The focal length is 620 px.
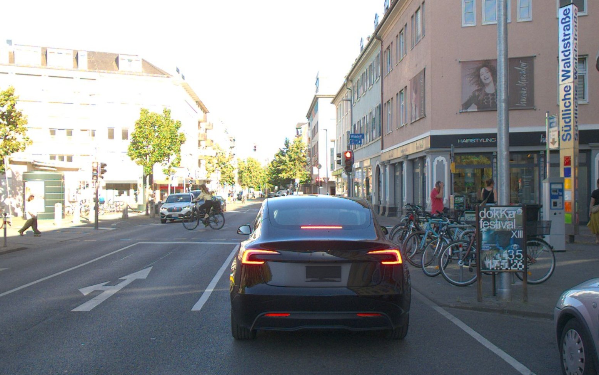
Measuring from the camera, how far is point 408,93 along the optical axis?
3207 cm

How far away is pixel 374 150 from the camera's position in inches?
1706

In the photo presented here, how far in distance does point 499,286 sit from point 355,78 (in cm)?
4486

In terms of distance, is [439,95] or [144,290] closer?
[144,290]

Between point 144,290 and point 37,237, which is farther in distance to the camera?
point 37,237

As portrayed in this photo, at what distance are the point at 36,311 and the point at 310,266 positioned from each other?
4.42 m

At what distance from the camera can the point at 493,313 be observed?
25.5ft

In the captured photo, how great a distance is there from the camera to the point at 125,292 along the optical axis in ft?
31.2

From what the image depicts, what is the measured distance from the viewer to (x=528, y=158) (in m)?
30.6

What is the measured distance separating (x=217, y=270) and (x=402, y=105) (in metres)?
24.1

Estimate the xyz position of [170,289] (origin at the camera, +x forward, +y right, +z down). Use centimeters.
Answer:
(989, -205, 154)

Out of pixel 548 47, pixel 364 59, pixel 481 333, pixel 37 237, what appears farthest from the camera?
pixel 364 59

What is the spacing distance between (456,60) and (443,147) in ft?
12.1

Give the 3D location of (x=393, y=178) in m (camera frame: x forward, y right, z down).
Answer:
(37.41, 5.66, -0.50)

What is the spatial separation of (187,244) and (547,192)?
9.79 m

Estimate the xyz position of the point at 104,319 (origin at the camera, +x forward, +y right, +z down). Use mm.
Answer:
(7467, -2341, 1507)

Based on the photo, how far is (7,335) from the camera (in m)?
6.76

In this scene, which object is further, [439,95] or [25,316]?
[439,95]

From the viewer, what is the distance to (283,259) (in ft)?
18.6

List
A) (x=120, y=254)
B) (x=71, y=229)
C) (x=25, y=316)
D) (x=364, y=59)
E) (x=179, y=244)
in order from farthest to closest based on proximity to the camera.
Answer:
(x=364, y=59) → (x=71, y=229) → (x=179, y=244) → (x=120, y=254) → (x=25, y=316)

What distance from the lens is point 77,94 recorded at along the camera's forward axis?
79645mm

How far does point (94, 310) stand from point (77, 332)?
1.08 meters

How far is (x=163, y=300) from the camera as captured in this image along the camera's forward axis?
874 cm
